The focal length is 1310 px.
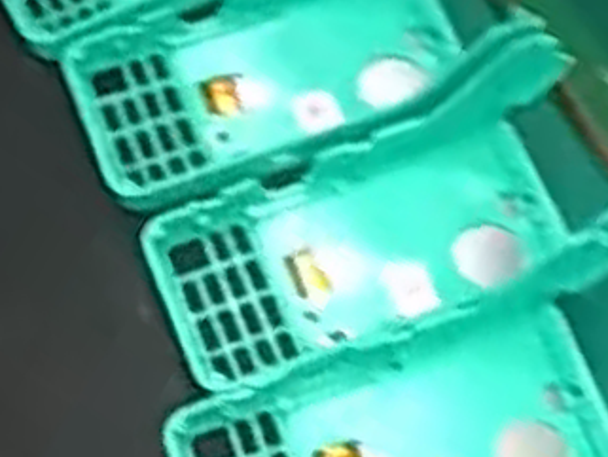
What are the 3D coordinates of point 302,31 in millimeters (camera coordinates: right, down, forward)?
(-1, -82, 552)

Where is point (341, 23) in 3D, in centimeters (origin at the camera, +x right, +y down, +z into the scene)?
(1.6, -8.5, 55.1)

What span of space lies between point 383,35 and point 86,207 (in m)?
0.147

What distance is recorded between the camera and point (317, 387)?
1.535 ft

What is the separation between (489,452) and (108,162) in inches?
7.09

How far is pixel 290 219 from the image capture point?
50.5 cm

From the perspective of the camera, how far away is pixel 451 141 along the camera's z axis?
51.0cm

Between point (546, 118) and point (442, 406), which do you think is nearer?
point (442, 406)

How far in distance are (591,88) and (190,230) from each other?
174mm

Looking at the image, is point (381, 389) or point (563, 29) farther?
point (563, 29)

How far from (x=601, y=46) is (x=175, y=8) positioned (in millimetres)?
174

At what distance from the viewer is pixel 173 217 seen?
1.598 feet

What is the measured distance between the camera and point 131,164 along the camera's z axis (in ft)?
1.671

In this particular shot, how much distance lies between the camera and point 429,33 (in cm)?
54.5

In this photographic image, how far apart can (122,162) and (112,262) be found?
4.3 cm

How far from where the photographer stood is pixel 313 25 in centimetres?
55.2

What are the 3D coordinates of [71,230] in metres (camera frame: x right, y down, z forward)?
(-0.087, 0.001, 0.487)

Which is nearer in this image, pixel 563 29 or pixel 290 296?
pixel 290 296

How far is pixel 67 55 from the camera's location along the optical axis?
51.6 centimetres

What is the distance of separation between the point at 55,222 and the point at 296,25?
138 millimetres

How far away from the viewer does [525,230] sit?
0.508 meters
